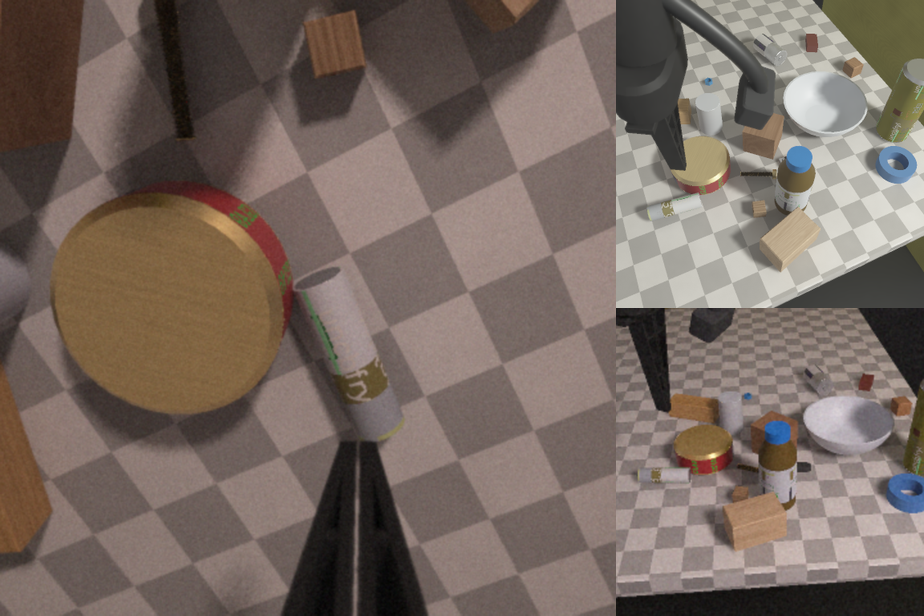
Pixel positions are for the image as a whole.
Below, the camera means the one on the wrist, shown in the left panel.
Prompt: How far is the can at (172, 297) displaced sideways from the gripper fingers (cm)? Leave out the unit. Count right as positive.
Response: -6.6

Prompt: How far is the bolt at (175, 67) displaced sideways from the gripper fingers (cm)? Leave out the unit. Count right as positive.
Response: -6.4

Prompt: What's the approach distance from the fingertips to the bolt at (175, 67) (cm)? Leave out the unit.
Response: 11.6

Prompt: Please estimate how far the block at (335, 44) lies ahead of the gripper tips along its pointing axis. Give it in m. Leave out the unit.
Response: 0.107

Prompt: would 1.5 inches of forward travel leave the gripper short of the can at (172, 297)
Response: yep

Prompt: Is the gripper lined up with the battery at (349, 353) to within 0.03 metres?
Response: yep

